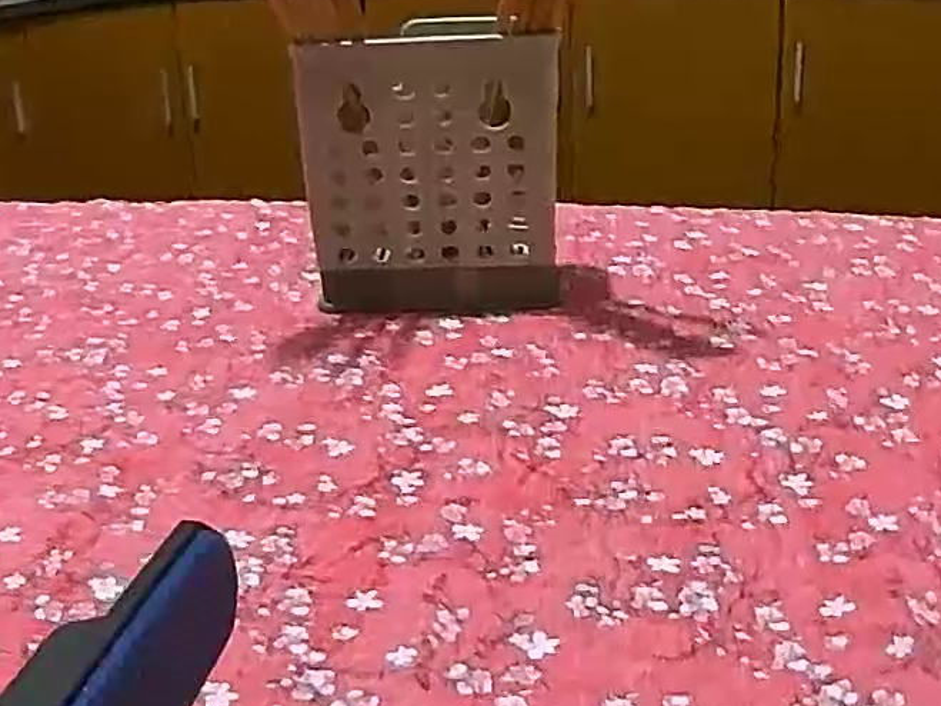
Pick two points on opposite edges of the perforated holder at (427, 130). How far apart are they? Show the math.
True span ≈ 13.0 cm
Opposite edges: (303, 167), (556, 163)
Span in the image = √((556 − 303)² + (167 − 163)²) = 253 px
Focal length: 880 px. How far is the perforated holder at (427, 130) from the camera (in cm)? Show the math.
Distance from the camera = focal length × true span ÷ span in the image = 880 × 13.0 ÷ 253 = 45.2 cm
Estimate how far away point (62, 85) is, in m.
1.539
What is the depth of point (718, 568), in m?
0.280
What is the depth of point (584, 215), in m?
0.601
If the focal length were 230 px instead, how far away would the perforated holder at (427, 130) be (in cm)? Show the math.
Distance from the camera = focal length × true span ÷ span in the image = 230 × 13.0 ÷ 253 = 11.8 cm
